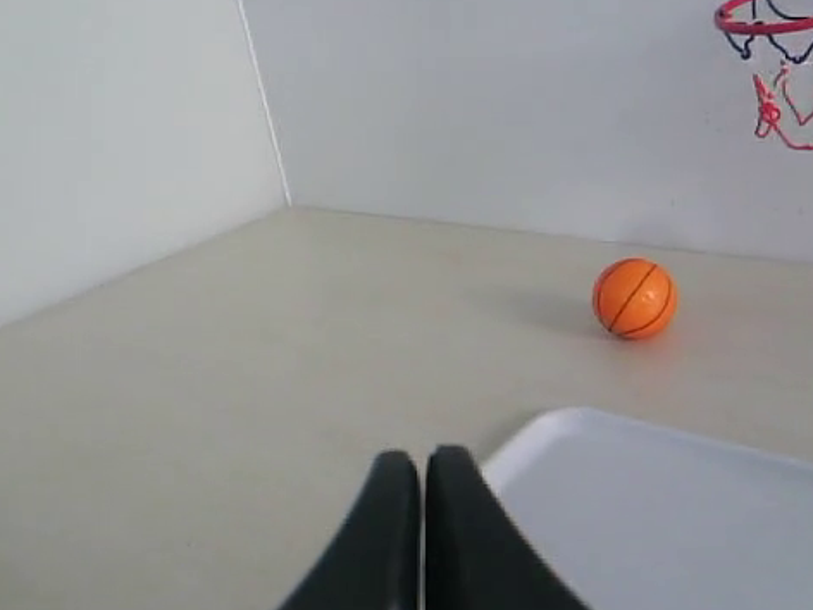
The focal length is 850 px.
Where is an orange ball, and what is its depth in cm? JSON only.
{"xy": [633, 297], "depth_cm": 59.4}
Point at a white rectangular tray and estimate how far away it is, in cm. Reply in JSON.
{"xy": [595, 431], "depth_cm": 53.2}
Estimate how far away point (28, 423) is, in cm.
71.5
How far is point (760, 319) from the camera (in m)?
0.629
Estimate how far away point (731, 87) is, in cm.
69.9
